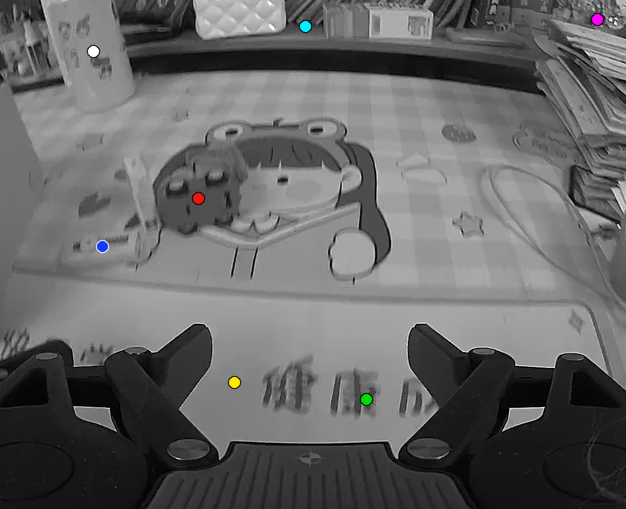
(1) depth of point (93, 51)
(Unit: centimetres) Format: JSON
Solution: {"result_cm": 39.7}
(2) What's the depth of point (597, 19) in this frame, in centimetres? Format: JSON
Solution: {"result_cm": 39.9}
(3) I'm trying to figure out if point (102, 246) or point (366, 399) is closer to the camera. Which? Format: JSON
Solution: {"result": "point (366, 399)"}
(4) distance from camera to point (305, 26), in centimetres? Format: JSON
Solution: {"result_cm": 52.0}
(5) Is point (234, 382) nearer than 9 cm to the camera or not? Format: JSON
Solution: {"result": false}
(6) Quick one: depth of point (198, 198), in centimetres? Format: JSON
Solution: {"result_cm": 28.2}
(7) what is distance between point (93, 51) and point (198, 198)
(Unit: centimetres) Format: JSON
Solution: {"result_cm": 29.7}
